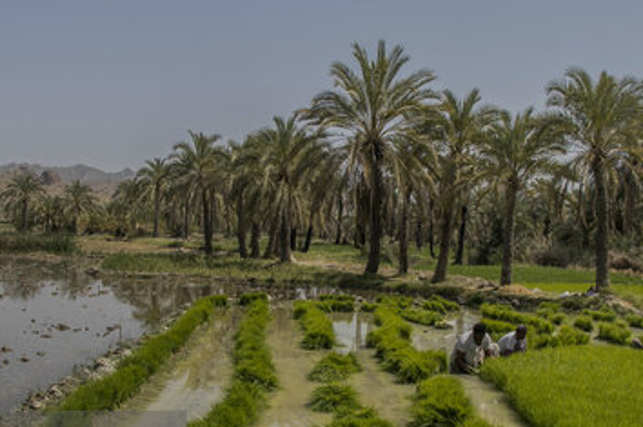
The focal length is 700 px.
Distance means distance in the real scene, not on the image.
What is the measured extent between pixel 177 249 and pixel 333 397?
149ft

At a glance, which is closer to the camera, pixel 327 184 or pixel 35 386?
pixel 35 386

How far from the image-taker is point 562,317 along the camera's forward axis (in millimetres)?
23478

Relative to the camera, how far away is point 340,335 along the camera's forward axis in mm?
20010

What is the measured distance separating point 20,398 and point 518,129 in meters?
24.9

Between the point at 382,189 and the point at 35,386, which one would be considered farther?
the point at 382,189

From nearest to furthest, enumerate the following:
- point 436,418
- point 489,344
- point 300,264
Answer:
point 436,418 < point 489,344 < point 300,264

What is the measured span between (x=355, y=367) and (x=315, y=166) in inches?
800

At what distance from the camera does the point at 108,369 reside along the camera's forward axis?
13.9 metres

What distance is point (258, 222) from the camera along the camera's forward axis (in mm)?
42713

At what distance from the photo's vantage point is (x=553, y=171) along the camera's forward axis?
30130 millimetres

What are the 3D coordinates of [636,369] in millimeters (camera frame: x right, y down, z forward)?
(6278, 3108, 13531)

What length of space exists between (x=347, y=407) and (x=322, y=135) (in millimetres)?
22521

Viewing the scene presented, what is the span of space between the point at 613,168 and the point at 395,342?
53.7 feet

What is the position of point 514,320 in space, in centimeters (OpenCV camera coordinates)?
(633, 350, 2241)

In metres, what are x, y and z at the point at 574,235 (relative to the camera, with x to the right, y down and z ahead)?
(20.50, 1.77, 55.53)

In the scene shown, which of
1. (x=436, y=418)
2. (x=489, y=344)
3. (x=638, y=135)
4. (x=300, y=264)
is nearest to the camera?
(x=436, y=418)

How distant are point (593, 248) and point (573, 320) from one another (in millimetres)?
33708

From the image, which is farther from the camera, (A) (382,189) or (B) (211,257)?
(B) (211,257)

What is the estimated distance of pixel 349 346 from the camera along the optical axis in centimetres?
1820

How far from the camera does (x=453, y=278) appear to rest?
35.2 meters

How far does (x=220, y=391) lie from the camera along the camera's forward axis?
41.8 ft

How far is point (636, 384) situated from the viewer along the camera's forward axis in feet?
39.8
